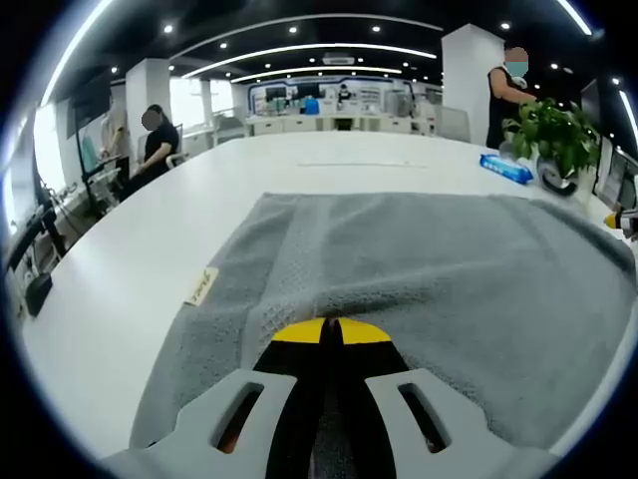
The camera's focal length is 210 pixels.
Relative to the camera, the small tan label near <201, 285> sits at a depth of fifteen centimetres.
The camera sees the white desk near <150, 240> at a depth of twenty-one centimetres.
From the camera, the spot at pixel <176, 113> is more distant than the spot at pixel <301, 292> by three hundred seventeen centimetres.
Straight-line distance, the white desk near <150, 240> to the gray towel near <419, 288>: thirty-one centimetres.
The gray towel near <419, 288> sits thirteen centimetres from the camera.
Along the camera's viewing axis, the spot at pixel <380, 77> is four hundred ninety-six centimetres out.
